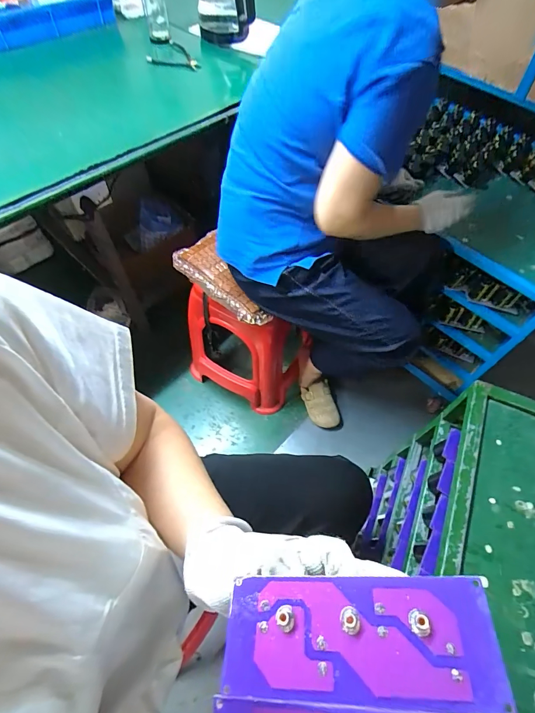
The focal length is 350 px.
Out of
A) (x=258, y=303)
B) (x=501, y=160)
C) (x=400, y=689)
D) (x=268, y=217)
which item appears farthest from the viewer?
(x=501, y=160)

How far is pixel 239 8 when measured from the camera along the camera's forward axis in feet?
3.82

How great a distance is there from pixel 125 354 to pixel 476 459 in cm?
45.9

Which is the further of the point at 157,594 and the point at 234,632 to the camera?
the point at 157,594

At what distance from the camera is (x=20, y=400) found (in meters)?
0.20

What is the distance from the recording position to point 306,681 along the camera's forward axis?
0.17m

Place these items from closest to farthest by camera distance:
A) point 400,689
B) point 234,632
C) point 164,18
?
point 400,689 < point 234,632 < point 164,18

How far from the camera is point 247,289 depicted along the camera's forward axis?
0.85 meters

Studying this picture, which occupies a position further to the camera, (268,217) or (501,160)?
(501,160)

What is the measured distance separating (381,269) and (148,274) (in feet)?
2.49

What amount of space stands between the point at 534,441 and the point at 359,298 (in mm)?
413

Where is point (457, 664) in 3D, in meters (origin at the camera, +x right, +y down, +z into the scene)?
(0.092, 0.149, 0.159)

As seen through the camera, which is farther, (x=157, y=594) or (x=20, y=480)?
(x=157, y=594)

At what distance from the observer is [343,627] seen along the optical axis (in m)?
0.18

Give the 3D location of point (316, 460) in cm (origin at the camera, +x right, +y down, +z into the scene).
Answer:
(8.5, 17.8, 57.9)

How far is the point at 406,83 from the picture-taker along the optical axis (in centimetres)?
54.3

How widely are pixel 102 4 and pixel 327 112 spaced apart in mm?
1182

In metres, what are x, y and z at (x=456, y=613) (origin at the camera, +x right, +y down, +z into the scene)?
(0.098, 0.133, 0.171)

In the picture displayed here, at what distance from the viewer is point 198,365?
1208mm

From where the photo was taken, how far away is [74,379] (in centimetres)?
24.5

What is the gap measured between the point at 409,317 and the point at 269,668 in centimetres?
71.9

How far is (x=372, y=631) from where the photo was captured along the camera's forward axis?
17.6 cm

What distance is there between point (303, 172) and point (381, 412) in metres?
0.80
